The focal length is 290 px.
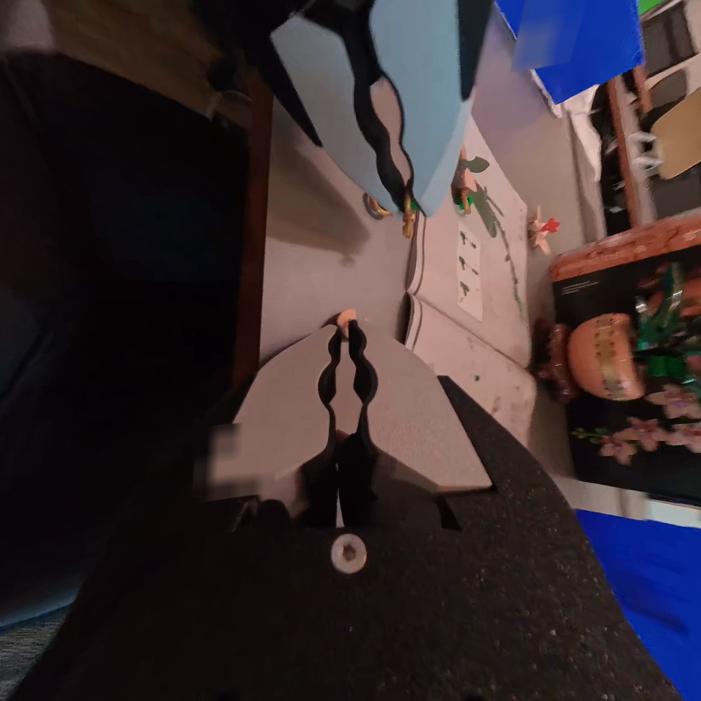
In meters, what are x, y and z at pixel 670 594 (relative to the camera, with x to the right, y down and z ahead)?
(0.209, 0.159, 0.192)

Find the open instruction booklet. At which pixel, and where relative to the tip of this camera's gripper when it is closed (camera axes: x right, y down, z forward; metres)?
(466, 341), offset (0.084, 0.004, 0.065)

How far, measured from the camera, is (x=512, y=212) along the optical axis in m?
0.312

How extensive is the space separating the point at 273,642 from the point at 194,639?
1.1cm

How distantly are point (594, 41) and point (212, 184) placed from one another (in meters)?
0.521

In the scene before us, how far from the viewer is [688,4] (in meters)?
3.325

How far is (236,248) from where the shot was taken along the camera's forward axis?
254 millimetres

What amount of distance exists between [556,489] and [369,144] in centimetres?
13.8

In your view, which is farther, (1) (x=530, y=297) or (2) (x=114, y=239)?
(1) (x=530, y=297)

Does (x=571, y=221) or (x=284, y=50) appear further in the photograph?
(x=571, y=221)

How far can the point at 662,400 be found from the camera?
11.09 inches

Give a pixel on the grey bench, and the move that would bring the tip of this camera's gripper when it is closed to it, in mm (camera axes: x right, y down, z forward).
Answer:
(322, 273), offset (-13, -28, 3)

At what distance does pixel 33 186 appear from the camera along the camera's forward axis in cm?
14.9

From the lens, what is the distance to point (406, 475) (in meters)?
0.066

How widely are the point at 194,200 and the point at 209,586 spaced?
0.260 metres

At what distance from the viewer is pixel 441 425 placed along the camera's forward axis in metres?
0.078

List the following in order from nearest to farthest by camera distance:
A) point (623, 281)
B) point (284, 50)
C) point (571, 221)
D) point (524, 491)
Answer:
point (524, 491) → point (284, 50) → point (623, 281) → point (571, 221)

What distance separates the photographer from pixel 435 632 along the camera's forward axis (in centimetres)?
4.1

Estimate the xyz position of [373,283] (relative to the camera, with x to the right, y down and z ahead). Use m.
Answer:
(0.013, -0.038, 0.169)
